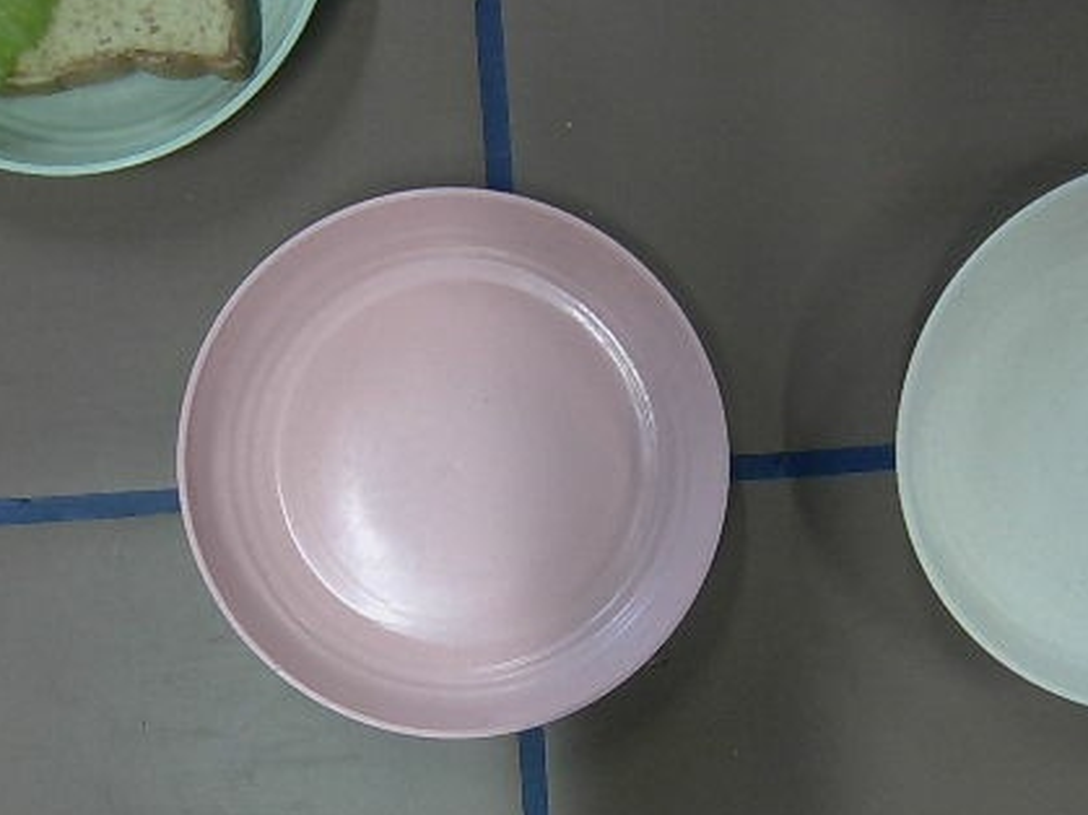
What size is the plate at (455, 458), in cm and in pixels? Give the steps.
Actual size ≈ 20.3 cm
Edge pixels: (177, 463), (728, 463)
Apparent size = 728 − 177 = 551 px
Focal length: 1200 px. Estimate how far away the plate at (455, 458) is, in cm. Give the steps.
Depth = focal length × actual size / apparent size = 1200 × 20.3 / 551 = 44.2 cm
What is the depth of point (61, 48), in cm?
43.0
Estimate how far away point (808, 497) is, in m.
0.46
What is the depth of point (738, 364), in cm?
46.0
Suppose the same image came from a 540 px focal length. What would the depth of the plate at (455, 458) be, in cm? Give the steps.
Depth = focal length × actual size / apparent size = 540 × 20.3 / 551 = 19.9 cm
